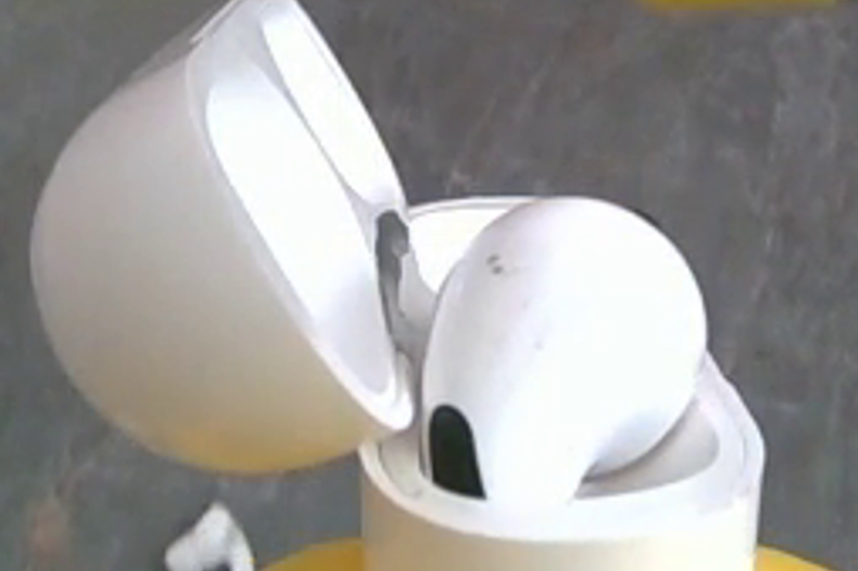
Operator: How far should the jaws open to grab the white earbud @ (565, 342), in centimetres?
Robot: 1.5cm.
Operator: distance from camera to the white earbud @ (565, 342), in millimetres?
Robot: 68mm.
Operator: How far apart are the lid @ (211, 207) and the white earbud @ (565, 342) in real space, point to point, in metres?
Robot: 0.020m.
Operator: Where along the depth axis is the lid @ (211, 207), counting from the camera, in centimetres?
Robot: 5.8cm.
